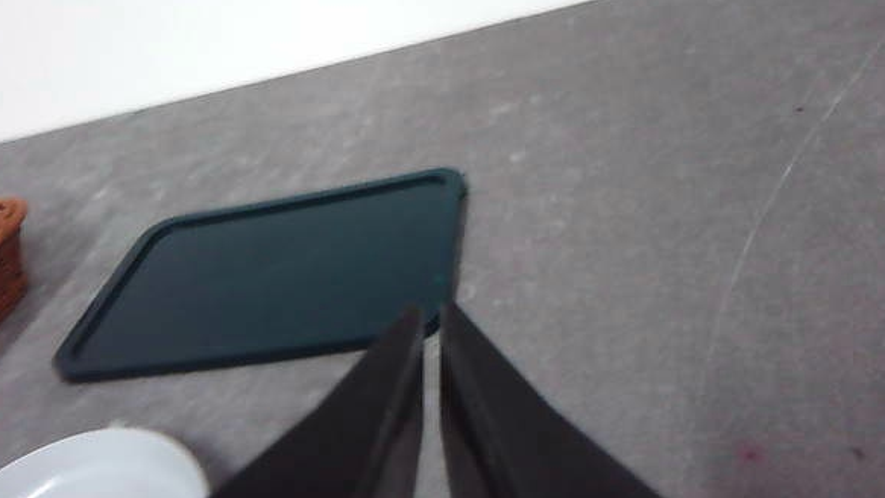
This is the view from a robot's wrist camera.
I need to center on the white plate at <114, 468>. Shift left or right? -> Pretty sure it's left.
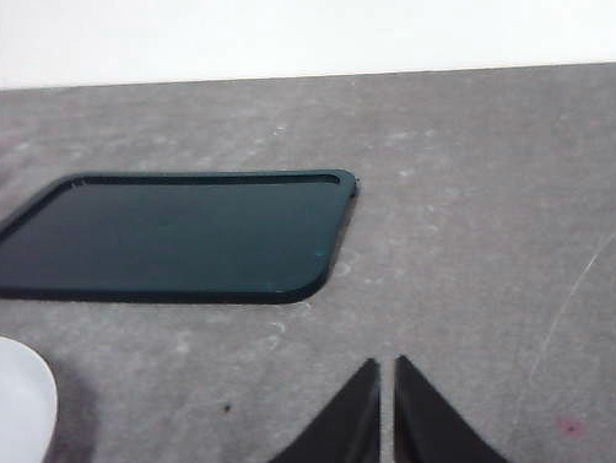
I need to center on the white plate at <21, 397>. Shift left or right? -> Pretty sure it's left.
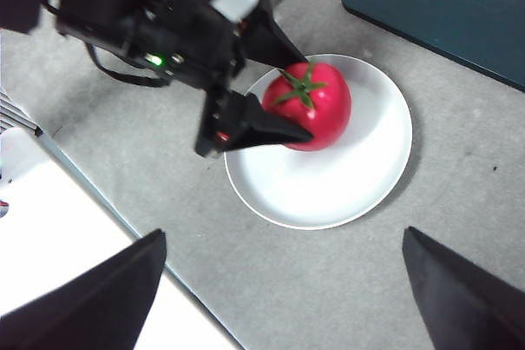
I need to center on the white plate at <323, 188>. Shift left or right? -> Pretty sure it's right.
